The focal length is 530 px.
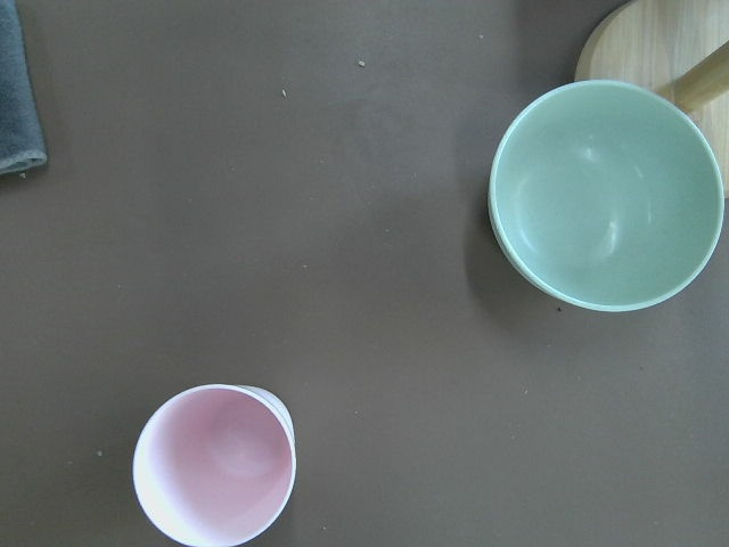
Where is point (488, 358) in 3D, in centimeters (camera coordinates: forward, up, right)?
(34.2, -5.6, 7.9)

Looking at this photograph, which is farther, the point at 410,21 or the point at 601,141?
the point at 410,21

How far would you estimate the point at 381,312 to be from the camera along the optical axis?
1.124 ft

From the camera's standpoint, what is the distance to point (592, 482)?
0.335 metres

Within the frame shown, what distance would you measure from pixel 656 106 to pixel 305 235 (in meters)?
0.225

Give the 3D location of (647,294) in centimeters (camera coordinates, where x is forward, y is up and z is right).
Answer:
(29.7, -1.3, 15.9)

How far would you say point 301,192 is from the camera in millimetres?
350

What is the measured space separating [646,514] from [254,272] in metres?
0.294

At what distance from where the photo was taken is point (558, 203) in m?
0.347

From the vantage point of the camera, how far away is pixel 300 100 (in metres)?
0.356

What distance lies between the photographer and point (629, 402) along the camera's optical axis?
34.1 cm

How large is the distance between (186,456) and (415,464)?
13.8cm

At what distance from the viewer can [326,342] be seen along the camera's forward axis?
34.0 centimetres

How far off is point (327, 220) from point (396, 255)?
2.03 inches

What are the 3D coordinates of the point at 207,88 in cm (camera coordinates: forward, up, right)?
(35.5, 12.4, -10.7)

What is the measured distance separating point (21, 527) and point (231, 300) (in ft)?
0.617

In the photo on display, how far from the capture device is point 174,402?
25.5 cm

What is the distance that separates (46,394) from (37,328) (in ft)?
0.139

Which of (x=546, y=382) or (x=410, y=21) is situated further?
(x=410, y=21)

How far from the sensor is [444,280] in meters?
0.346
